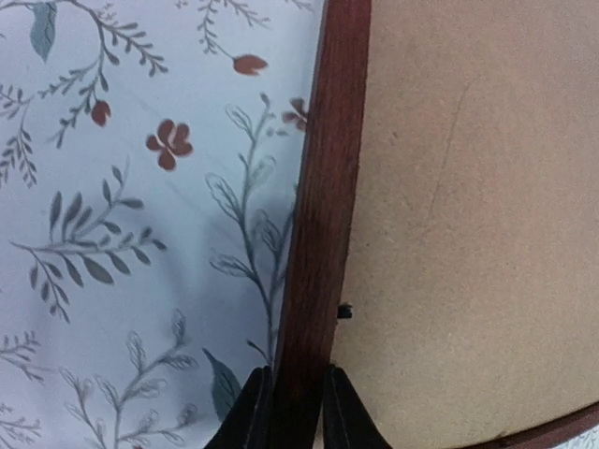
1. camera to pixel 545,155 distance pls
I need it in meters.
0.111 m
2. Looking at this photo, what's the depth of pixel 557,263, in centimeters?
11.1 cm
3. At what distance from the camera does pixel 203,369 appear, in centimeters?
10.1 cm
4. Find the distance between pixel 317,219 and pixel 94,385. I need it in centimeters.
10.6 cm
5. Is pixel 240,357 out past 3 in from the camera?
yes
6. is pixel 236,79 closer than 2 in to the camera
no
